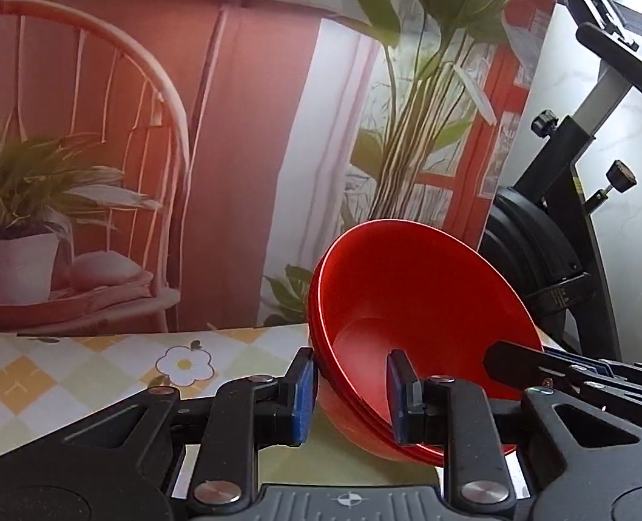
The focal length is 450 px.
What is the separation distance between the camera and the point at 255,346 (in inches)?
18.73

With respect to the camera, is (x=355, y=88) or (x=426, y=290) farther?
(x=355, y=88)

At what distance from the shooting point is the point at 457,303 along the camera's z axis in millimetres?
214

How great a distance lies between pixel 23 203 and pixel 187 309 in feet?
0.866

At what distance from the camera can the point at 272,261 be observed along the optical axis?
1.975ft

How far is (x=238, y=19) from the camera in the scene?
1.241ft

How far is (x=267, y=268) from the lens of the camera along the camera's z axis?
1.990 ft

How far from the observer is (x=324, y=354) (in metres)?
0.148

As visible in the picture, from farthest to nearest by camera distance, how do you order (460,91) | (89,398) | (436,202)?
(436,202) > (460,91) > (89,398)

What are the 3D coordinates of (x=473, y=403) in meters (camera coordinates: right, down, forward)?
(0.032, 0.031, 0.090)

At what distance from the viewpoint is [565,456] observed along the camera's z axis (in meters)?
0.063

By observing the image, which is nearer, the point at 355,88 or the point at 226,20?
the point at 226,20

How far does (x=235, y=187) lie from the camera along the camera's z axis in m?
0.510

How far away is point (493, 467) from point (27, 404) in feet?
1.346

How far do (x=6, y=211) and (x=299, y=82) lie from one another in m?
0.339

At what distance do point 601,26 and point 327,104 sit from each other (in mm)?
459

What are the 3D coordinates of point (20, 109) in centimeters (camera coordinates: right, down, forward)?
(-27.1, -13.2, 32.5)
